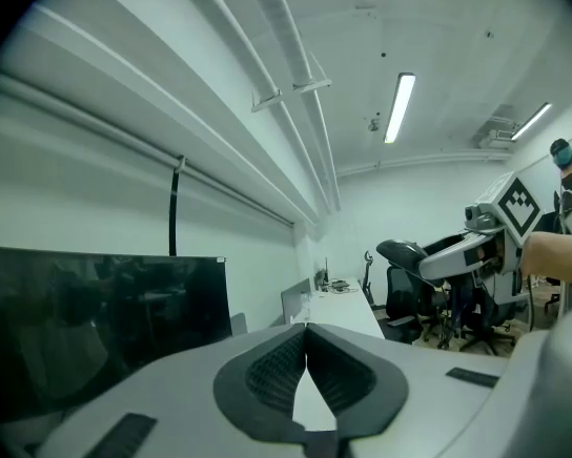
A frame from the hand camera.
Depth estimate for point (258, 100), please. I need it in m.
Approximately 0.806m
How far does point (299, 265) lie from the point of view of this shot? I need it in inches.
Approximately 86.1in
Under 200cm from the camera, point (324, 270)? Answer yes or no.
No
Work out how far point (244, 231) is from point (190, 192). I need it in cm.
Approximately 50.9cm
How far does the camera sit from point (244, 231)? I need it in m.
Approximately 1.243m
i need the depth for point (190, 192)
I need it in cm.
Approximately 84.2cm
